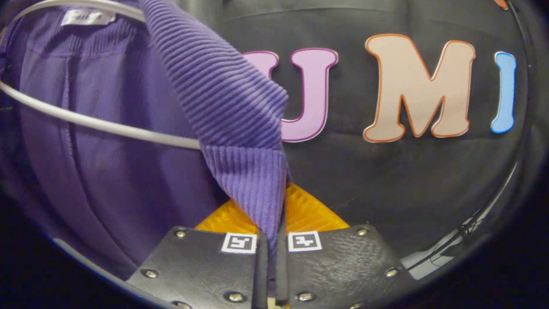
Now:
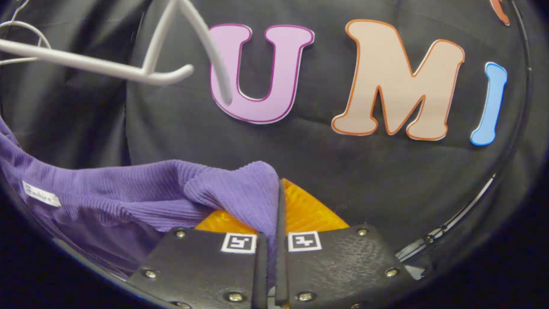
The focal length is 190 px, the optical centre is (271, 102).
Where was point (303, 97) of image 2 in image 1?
[335, 113]
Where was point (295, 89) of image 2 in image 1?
[326, 107]
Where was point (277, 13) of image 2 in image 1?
[299, 37]
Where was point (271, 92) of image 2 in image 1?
[304, 112]
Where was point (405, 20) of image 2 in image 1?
[416, 27]
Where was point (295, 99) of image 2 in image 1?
[327, 116]
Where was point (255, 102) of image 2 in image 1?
[290, 123]
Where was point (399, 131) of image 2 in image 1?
[425, 132]
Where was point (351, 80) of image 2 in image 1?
[376, 92]
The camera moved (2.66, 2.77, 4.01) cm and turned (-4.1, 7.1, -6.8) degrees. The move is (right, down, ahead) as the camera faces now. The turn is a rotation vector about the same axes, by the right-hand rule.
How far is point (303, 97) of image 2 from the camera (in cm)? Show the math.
In image 1: (335, 113)
Lens distortion: small
Corrected for the turn = (335, 113) rotated by (4.1, -7.1, 6.8) degrees = (309, 105)
Shift in y = 105 - 97 = 8 px, too small to triangulate
Estimated depth ≈ 44.4 cm
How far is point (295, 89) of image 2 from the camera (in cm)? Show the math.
In image 1: (326, 107)
Lens distortion: small
Corrected for the turn = (326, 107) rotated by (4.1, -7.1, 6.8) degrees = (301, 98)
Shift in y = 98 - 89 = 9 px, too small to triangulate
Estimated depth ≈ 44.9 cm
